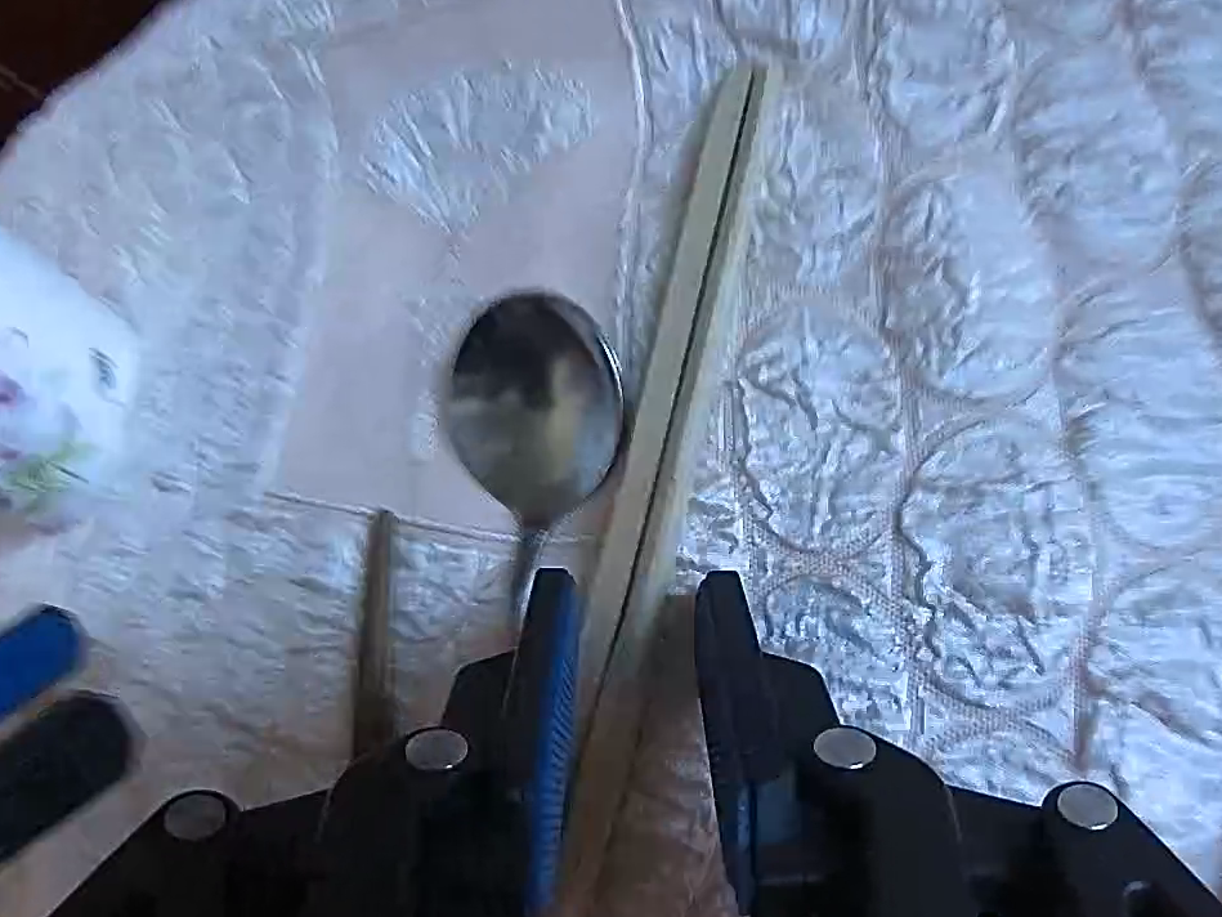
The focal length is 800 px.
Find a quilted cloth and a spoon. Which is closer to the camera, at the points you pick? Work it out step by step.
Quilted cloth: at (1195, 256), depth ≈ 10.8 cm
Spoon: at (538, 405), depth ≈ 14.3 cm
Depths: 10.8 < 14.3
Closer to the camera: quilted cloth
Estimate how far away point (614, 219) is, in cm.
16.4
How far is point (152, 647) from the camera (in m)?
0.20
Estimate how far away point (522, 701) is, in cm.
9.2
